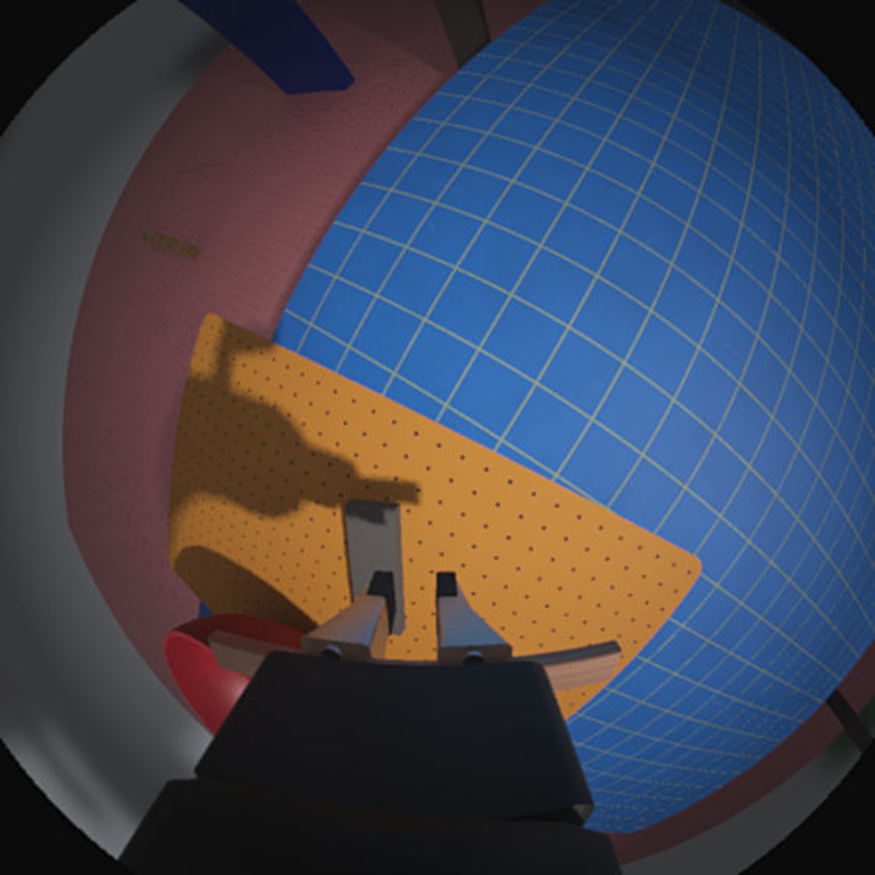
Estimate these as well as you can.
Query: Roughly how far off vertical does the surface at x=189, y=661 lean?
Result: 8°
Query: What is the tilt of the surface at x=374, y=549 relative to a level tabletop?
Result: 0°
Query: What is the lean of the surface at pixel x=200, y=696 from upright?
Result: 5°
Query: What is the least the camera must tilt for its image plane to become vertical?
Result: 74°
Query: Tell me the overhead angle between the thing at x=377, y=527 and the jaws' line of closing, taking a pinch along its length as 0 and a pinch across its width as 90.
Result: 89°
